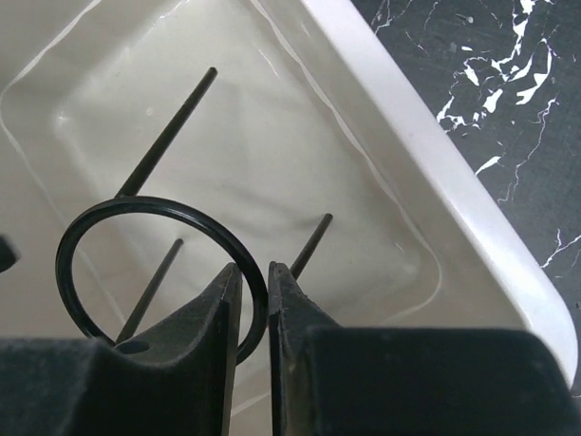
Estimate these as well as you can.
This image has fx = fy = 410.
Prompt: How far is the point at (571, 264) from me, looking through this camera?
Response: 24.9 centimeters

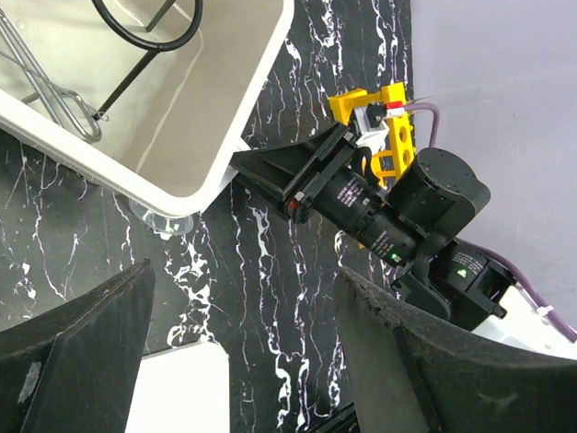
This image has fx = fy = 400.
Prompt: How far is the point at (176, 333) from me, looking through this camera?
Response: 41.0 centimeters

